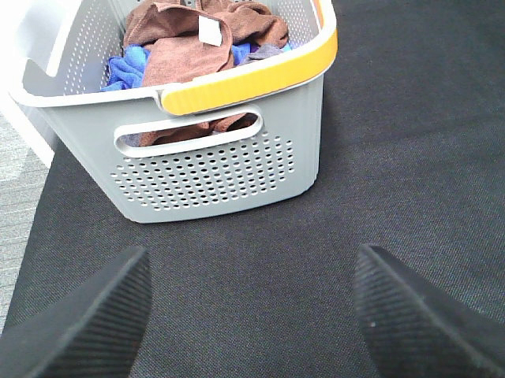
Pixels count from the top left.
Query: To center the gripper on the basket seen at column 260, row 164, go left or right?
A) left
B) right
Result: B
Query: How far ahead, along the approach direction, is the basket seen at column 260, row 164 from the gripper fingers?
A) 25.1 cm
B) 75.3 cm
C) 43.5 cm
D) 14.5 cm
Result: A
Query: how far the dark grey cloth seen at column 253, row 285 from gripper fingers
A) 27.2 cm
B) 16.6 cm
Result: A
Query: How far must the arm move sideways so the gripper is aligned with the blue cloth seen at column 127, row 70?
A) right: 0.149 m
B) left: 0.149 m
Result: B
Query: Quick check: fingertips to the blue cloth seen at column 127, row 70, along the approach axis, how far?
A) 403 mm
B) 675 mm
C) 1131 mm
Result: A
